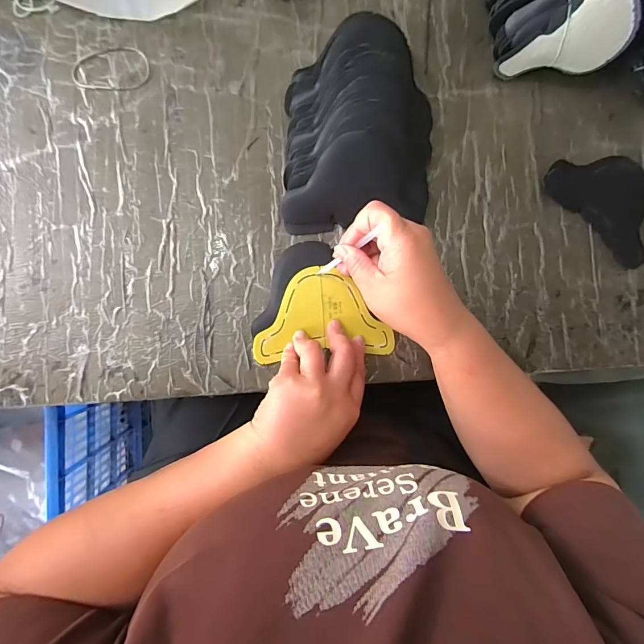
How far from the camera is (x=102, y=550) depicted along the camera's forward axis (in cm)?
26.6

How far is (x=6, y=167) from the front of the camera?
35.0 cm

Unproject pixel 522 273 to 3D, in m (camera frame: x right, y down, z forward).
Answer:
(0.215, -0.052, 0.403)

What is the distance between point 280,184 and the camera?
1.250ft

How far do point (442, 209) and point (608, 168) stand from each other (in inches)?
7.50

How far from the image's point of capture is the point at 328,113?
353mm

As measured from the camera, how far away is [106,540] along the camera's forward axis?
26.9 cm

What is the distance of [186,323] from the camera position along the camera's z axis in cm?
36.4

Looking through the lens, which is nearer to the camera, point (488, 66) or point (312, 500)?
point (312, 500)

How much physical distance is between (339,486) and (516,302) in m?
0.27

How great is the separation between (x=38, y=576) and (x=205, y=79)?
1.440 feet

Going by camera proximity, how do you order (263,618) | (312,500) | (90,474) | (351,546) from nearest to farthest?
(263,618) → (351,546) → (312,500) → (90,474)

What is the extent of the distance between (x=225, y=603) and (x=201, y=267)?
271 millimetres

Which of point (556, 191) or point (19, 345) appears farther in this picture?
point (556, 191)

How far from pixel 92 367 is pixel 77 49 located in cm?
30.6

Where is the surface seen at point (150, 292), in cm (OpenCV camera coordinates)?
(-16.5, -2.9, 36.2)

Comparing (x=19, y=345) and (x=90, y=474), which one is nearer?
(x=19, y=345)

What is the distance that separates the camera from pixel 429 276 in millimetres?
286

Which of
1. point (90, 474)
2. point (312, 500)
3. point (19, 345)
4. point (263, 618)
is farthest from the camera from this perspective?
point (90, 474)

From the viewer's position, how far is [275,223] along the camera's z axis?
0.38 m

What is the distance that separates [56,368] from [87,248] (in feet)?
0.38

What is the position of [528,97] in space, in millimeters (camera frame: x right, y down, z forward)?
(225, -244, 410)

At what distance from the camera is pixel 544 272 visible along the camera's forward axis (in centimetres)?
40.5
